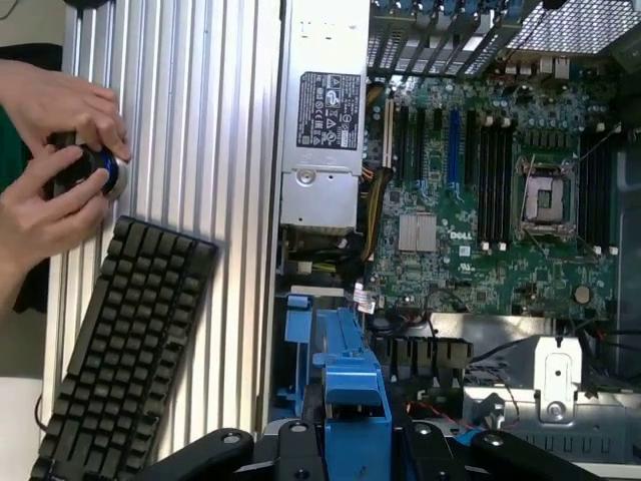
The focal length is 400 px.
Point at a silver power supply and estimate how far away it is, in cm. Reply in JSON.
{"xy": [326, 120], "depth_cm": 33.0}
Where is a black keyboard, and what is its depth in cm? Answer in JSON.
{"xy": [124, 342], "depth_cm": 45.7}
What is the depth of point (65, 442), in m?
0.46
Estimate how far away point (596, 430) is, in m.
0.39
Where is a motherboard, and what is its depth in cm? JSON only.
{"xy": [492, 191], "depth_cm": 47.7}
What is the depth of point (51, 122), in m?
0.44
